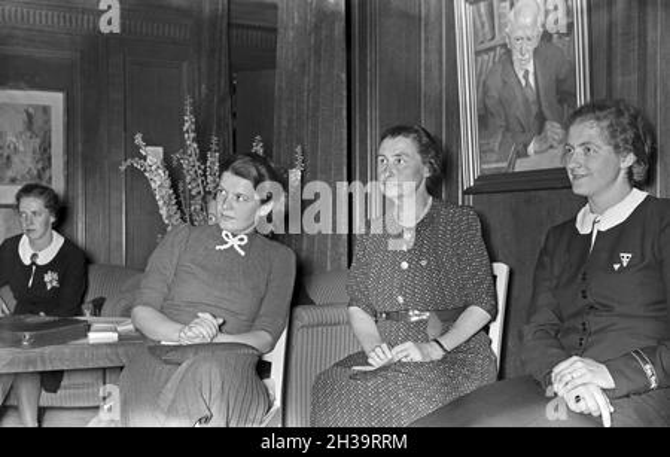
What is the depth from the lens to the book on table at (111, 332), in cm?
301.1
